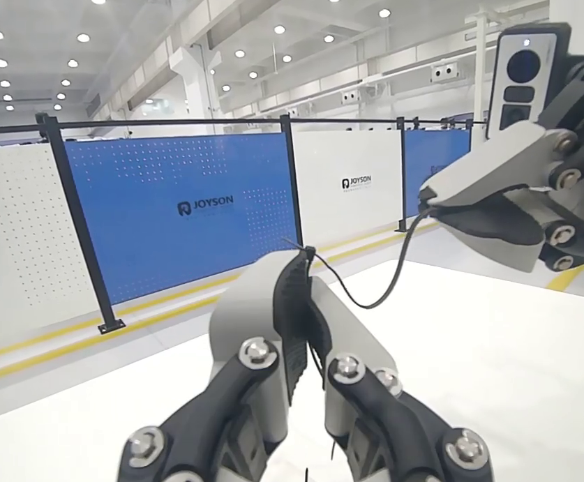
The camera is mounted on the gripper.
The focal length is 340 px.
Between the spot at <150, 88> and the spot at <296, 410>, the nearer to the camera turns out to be the spot at <296, 410>.
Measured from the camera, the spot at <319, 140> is 270cm away.
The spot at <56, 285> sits 180cm from the camera.
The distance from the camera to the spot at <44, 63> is 552cm.
